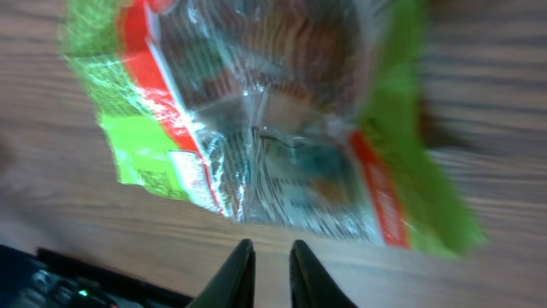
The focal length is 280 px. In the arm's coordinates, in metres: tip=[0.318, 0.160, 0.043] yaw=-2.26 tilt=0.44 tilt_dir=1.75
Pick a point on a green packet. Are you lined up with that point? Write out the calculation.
Green packet: pixel (253, 93)
Spot straight below the gripper: (303, 156)
Offset right in the picture ≈ -0.016 m
Offset up in the picture ≈ 0.043 m
Picture right, in the arm's axes = (cos(yaw), sin(yaw)) = (cos(-2.26), sin(-2.26)) = (-0.636, -0.772)
Picture up, in the arm's axes = (-sin(yaw), cos(yaw)) = (0.772, -0.636)
Move = offset right × picture right + offset up × picture up = -0.016 × (-0.636, -0.772) + 0.043 × (0.772, -0.636) = (0.043, -0.015) m
New position = tip + move = (0.318, 0.160) + (0.043, -0.015) = (0.361, 0.145) m
Length of the move = √(0.043² + (-0.015)²) = 0.046 m
Lined up (within 0.02 m)? 0.046 ≥ 0.02, so no
